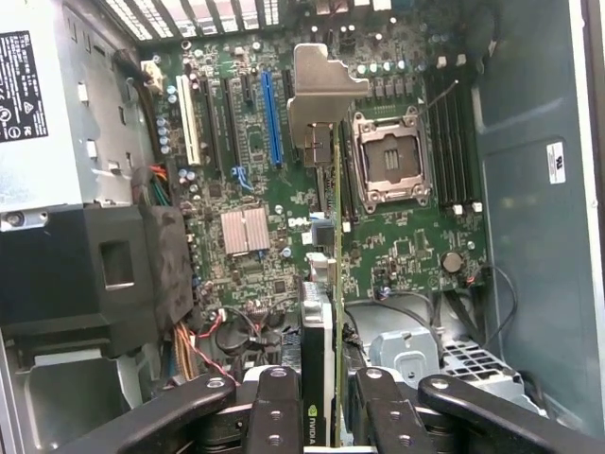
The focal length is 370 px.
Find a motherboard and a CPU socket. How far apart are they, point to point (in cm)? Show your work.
Motherboard: pixel (259, 207), depth ≈ 37.9 cm
CPU socket: pixel (391, 163), depth ≈ 38.0 cm
Offset in the image plane ≈ 14.2 cm
Depth offset = 38.0 - 37.9 = 0.1 cm
Total distance = √(offset in the image plane² + depth offset²) = √(14.2² + 0.1²) = 14.2 cm
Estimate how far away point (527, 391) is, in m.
0.33
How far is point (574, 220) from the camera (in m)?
0.26
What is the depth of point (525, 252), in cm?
32.8
